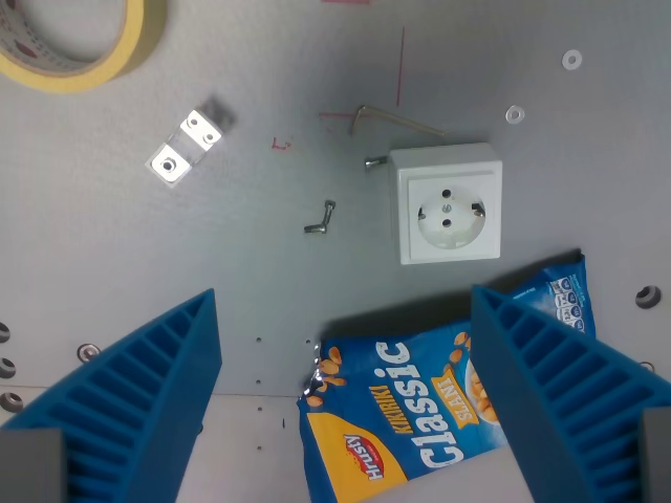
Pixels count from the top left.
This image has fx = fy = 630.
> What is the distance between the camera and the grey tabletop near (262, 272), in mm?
The grey tabletop near (262, 272) sits 446 millimetres from the camera.
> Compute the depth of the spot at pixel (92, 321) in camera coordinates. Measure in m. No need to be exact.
The spot at pixel (92, 321) lies at roughly 0.46 metres from the camera.
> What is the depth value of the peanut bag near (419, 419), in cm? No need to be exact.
The depth of the peanut bag near (419, 419) is 44 centimetres.
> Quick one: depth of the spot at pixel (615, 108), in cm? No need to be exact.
In this image, the depth of the spot at pixel (615, 108) is roughly 40 centimetres.
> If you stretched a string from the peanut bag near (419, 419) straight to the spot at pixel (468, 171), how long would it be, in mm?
The vector from the peanut bag near (419, 419) to the spot at pixel (468, 171) has a length of 178 millimetres.
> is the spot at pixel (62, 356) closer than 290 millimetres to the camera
No.
